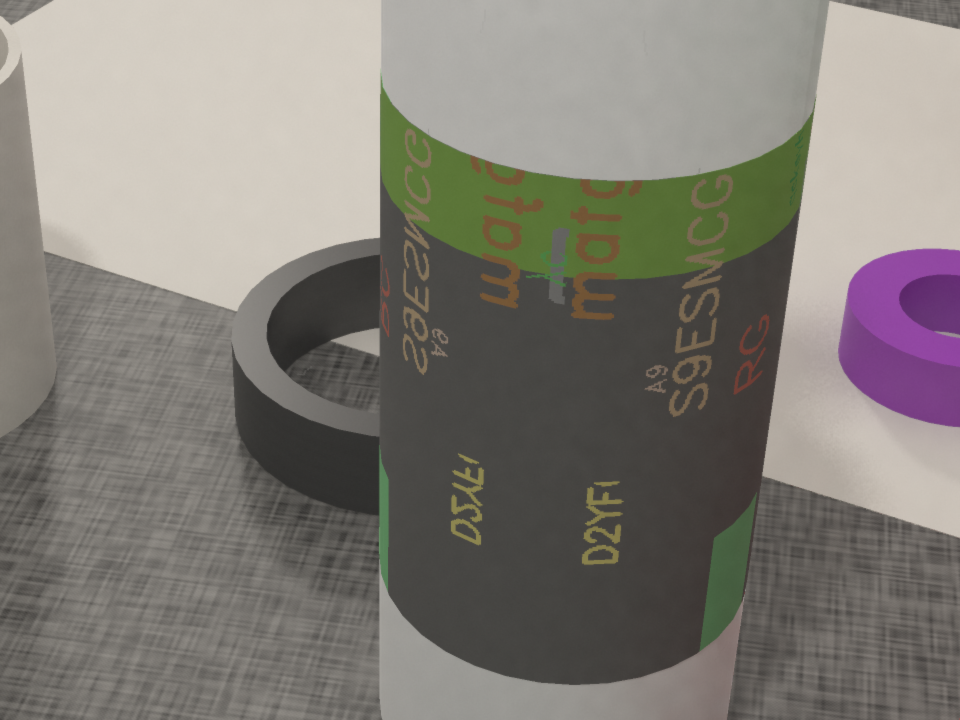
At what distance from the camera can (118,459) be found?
49.1 cm

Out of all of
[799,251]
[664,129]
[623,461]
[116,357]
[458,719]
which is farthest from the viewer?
[799,251]

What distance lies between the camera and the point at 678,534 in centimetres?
35.7

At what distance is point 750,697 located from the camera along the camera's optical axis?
42.8 cm

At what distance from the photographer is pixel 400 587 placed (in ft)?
1.260

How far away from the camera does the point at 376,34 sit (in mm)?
700

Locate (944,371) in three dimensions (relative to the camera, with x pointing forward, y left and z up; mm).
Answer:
(504, -120, -3)

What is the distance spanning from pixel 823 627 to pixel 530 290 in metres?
0.160

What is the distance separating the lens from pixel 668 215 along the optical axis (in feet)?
1.035

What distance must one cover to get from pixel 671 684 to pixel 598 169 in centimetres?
11.9

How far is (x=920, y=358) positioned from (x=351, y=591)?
6.41 inches

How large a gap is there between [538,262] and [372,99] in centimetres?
34.8

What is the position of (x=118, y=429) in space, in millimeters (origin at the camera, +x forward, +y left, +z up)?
(501, 93, -18)

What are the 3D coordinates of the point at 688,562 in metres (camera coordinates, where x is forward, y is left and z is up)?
(0.363, -0.039, -0.038)

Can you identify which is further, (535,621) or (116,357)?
(116,357)

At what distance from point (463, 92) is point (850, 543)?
20.6cm

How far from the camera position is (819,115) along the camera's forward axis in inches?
25.94

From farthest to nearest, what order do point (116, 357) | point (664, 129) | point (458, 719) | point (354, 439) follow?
point (116, 357) → point (354, 439) → point (458, 719) → point (664, 129)

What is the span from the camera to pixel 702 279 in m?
0.325

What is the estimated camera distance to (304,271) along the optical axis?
521mm

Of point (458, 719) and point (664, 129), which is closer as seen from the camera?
point (664, 129)
